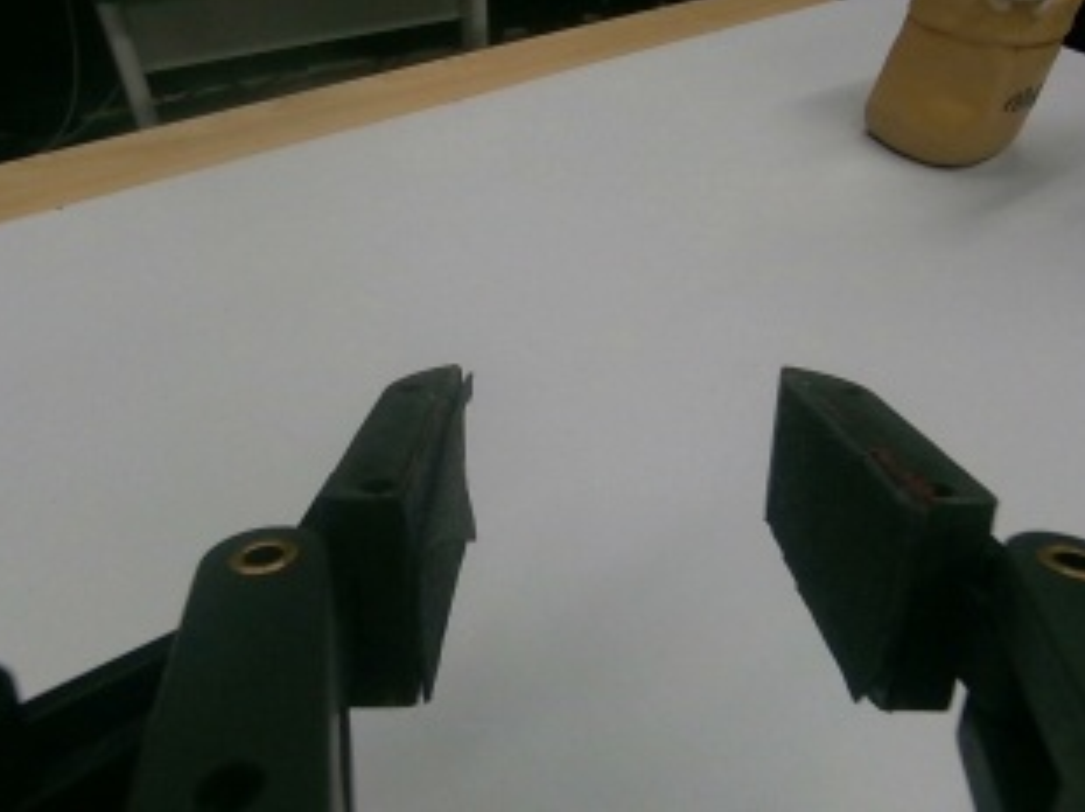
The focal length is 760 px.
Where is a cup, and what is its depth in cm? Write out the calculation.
Position in the image: (974, 68)
Endpoints: (906, 27), (1041, 85)
Apparent span = √((1041 - 906)² + (85 - 27)²) = 147 px
True span ≈ 7.0 cm
Distance = focal length · true span / apparent span = 760 · 7.0 / 147 = 36.2 cm
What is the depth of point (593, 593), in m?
0.206
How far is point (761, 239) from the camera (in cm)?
33.1
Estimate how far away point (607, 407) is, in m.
0.256
